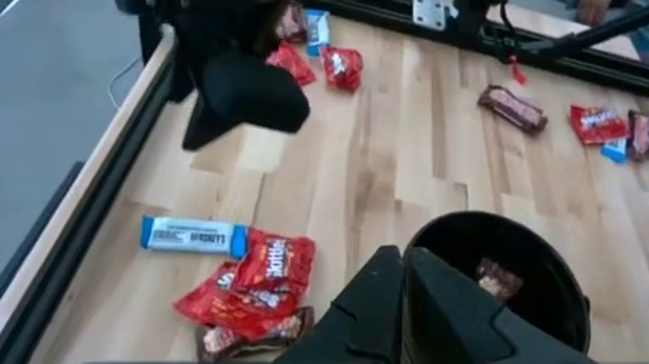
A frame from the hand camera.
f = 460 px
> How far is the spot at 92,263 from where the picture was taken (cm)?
Roughly 41.3 centimetres from the viewpoint.
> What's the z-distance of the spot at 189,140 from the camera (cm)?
About 35.2 centimetres from the camera.
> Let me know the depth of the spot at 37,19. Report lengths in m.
1.855 metres or so.
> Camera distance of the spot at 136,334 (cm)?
Maybe 38.3 centimetres.
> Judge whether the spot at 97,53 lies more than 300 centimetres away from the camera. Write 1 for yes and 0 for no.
0
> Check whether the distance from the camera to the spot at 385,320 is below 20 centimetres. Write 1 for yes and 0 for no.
1
